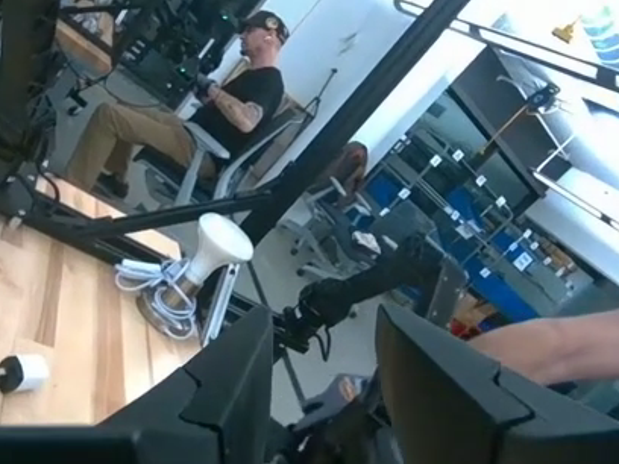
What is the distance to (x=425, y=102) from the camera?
502.5 cm

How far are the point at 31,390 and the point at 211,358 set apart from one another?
494 mm

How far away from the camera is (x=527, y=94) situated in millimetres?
5337

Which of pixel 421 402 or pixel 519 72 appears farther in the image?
pixel 519 72

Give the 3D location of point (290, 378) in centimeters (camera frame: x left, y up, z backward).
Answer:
(11.3, -85.3, -284.7)

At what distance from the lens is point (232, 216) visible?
786 mm

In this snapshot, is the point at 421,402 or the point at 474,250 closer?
the point at 421,402

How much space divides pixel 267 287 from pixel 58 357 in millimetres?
2972

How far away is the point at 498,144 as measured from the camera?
5.366 metres

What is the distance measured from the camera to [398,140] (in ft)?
16.934

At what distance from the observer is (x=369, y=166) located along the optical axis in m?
5.148

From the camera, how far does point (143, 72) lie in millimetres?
2865

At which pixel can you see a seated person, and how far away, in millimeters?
[208, 102], 2363 millimeters

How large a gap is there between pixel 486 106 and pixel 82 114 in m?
4.011

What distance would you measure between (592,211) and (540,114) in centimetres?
114.4

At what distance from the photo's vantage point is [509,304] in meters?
5.494

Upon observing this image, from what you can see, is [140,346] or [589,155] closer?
[140,346]

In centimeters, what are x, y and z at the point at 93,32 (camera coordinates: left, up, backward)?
(86.0, 79.3, -191.5)
